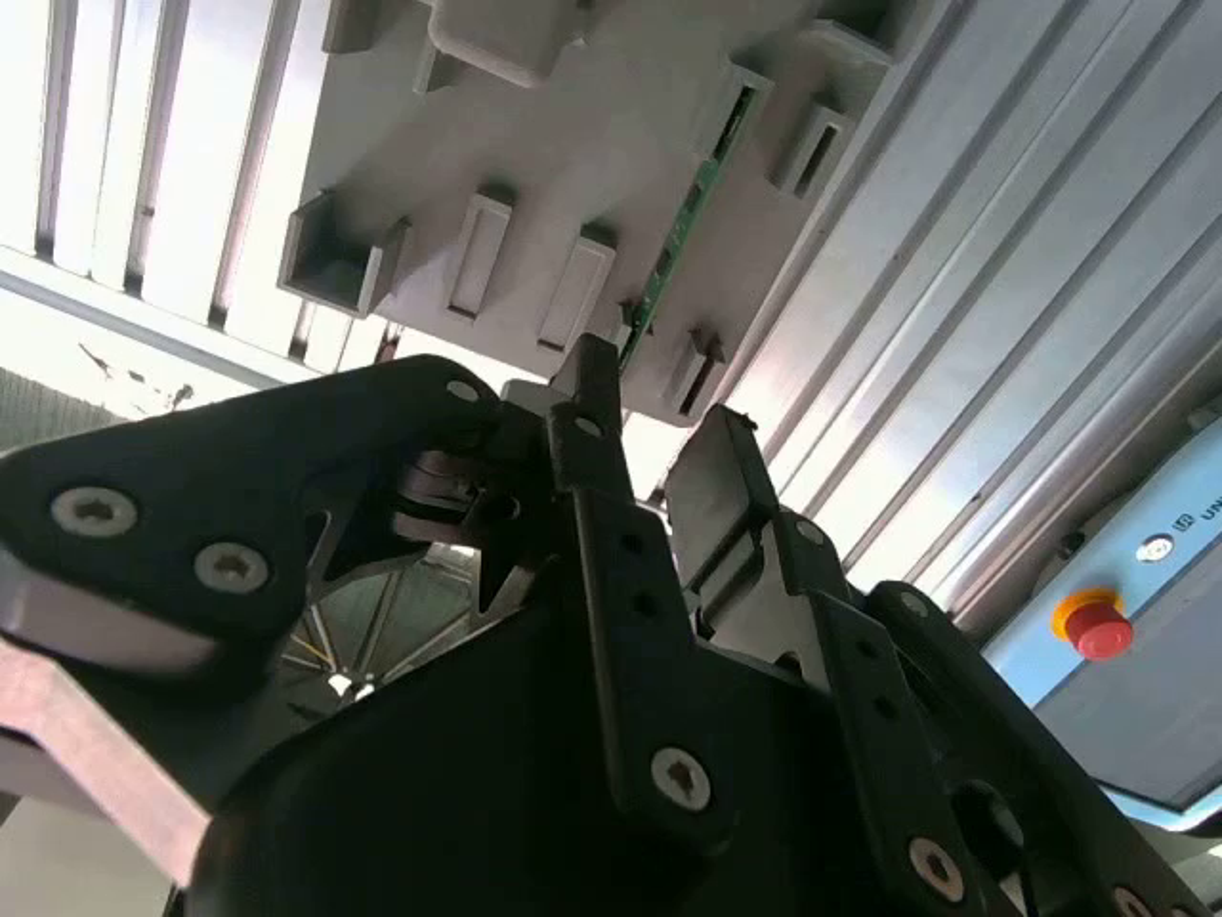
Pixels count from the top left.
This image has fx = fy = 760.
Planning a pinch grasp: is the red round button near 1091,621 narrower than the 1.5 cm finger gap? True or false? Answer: false
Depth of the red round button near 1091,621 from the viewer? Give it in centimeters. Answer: About 37.9 cm.
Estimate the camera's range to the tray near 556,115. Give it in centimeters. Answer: 30.6 cm from the camera.
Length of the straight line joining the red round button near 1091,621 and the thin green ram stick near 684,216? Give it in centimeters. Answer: Close to 28.8 cm.
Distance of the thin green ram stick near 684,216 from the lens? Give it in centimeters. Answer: Looks like 32.1 cm.
